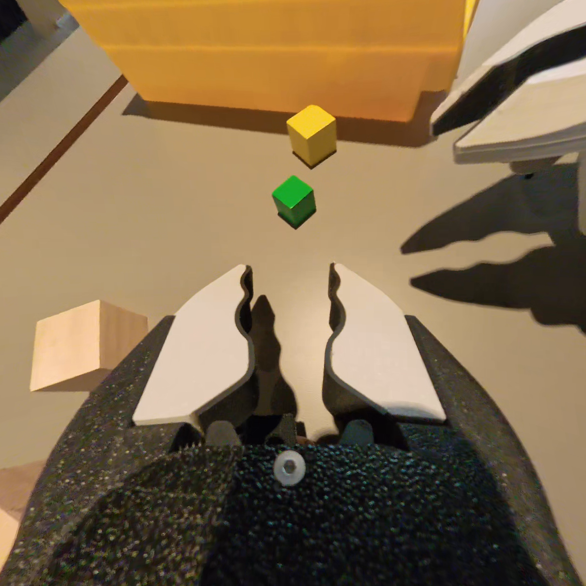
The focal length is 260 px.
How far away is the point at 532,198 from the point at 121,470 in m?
0.229

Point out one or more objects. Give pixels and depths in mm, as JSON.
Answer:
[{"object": "slightly bigger yellow cube", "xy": [312, 136], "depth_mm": 179}, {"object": "yellow bin", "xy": [267, 45], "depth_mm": 176}, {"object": "plain wooden cube", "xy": [81, 343], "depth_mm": 138}, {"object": "small green cube", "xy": [294, 199], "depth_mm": 167}]

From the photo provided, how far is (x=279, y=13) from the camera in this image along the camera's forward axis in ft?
0.511

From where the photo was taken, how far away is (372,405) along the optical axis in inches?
2.58

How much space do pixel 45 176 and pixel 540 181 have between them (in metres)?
0.410

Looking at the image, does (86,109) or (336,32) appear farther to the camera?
(86,109)

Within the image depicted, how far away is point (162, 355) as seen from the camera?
78 mm

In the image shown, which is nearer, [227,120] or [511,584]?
[511,584]

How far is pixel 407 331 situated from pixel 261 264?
0.113m

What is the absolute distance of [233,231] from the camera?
0.193 m

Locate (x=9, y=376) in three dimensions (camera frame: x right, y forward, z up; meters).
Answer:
(-0.198, 0.184, -0.058)

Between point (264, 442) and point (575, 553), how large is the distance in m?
0.134

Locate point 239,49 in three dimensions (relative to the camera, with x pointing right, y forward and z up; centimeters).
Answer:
(-3.8, 18.5, 17.4)

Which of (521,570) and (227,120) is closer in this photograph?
(521,570)

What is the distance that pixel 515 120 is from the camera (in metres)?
0.072

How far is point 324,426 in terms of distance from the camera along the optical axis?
0.452ft

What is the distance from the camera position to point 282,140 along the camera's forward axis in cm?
21.6

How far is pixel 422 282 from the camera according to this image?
0.155m
